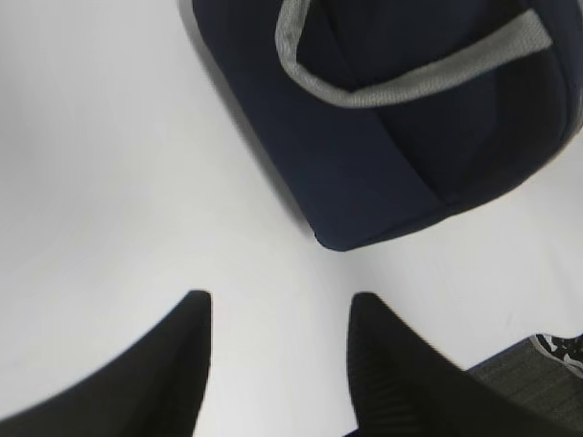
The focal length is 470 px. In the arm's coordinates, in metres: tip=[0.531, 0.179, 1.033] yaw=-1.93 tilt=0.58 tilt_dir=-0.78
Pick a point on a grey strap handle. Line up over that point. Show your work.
Grey strap handle: at (479, 57)
Going straight down, the gripper lands at: (192, 301)
Offset right in the image: about 0.094 m
Offset up in the image: about 0.109 m
Image right, in the arm's axes = (cos(yaw), sin(yaw)) = (cos(-1.93), sin(-1.93)) = (-0.352, -0.936)
Image up, in the arm's axes = (-sin(yaw), cos(yaw)) = (0.936, -0.352)
Move = offset right * image right + offset up * image up = 0.094 * (-0.352, -0.936) + 0.109 * (0.936, -0.352) = (0.069, -0.126) m
New position = tip + move = (0.531, 0.179) + (0.069, -0.126) = (0.600, 0.053) m
Distance to move = sqrt(0.069^2 + (-0.126)^2) = 0.144 m
Lined up to begin with (within 0.02 m)? 0.144 >= 0.02, so no
